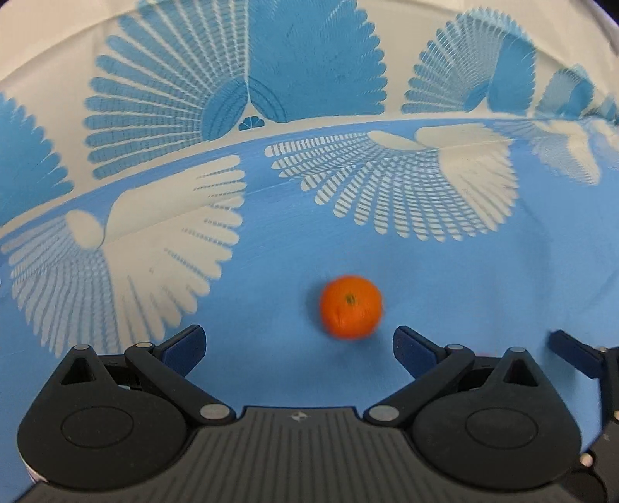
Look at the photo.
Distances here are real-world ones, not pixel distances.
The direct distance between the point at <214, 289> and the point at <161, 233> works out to 7.0 cm.
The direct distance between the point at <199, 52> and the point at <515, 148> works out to 35.8 cm.
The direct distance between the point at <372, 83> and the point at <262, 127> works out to 11.5 cm.
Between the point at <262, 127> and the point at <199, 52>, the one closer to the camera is the point at <199, 52>.
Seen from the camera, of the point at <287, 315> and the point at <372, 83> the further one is the point at <372, 83>.
